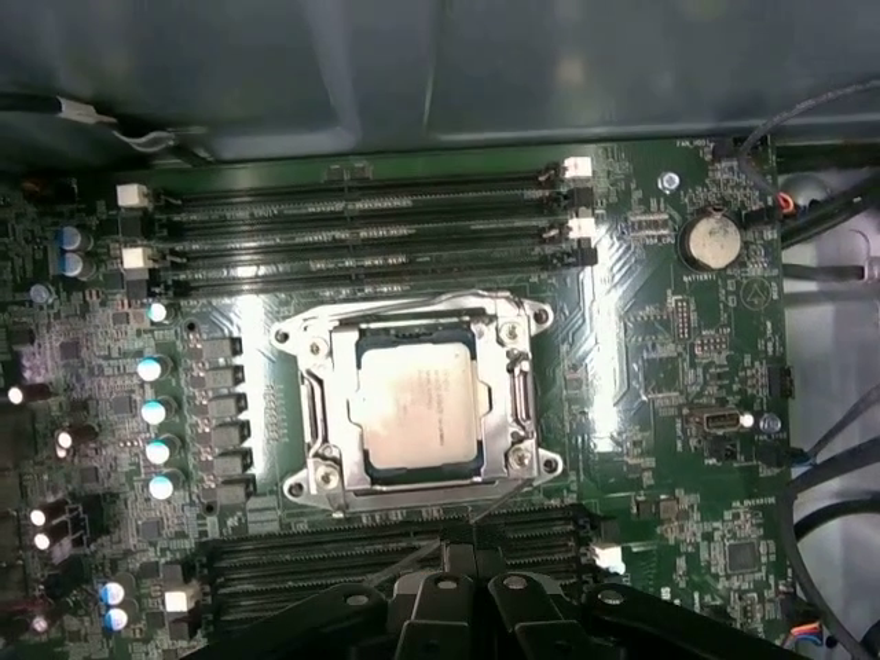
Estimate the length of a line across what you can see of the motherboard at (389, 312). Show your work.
Actual size ≈ 14.9 cm
Opposite edges: (384, 156), (397, 561)
Apparent size = √((397 − 384)² + (561 − 156)²) = 405 px
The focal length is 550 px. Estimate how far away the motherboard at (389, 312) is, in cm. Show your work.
Depth = focal length × actual size / apparent size = 550 × 14.9 / 405 = 20.2 cm
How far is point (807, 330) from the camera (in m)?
0.228
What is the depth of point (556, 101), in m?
0.167
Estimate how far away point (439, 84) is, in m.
0.149
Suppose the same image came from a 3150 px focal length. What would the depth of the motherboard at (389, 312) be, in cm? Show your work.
Depth = focal length × actual size / apparent size = 3150 × 14.9 / 405 = 115.9 cm
